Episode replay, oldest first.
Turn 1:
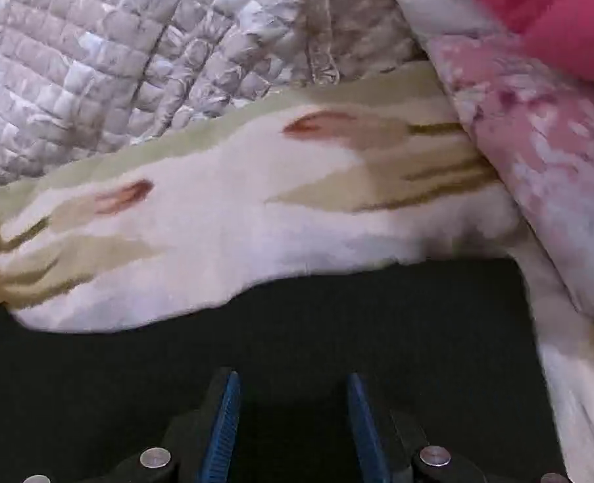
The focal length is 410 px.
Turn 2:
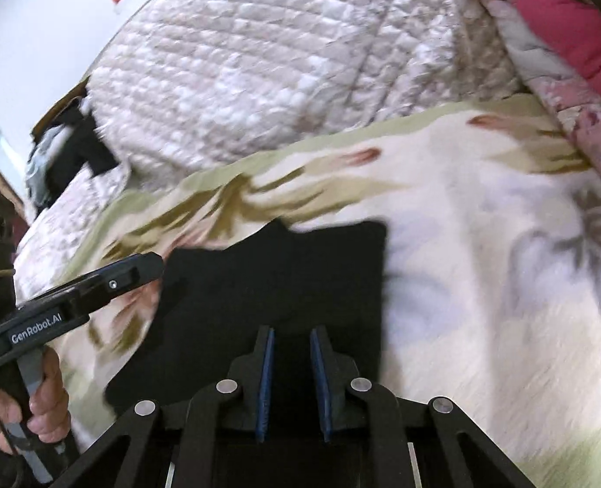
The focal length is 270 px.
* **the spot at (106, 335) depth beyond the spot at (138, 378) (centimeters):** 15
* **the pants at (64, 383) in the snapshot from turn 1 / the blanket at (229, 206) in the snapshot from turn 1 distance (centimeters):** 15
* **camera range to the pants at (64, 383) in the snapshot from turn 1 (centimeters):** 17
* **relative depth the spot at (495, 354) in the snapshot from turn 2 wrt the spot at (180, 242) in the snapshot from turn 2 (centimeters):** -23
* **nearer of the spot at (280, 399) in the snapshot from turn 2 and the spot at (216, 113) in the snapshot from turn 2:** spot at (280, 399) in the snapshot from turn 2
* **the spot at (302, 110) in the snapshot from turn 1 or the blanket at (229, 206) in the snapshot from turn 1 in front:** blanket at (229, 206) in the snapshot from turn 1
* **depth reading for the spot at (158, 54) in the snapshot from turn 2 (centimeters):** 40
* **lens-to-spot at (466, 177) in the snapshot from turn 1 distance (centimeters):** 25
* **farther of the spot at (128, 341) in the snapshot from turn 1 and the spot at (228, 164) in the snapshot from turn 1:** spot at (228, 164) in the snapshot from turn 1
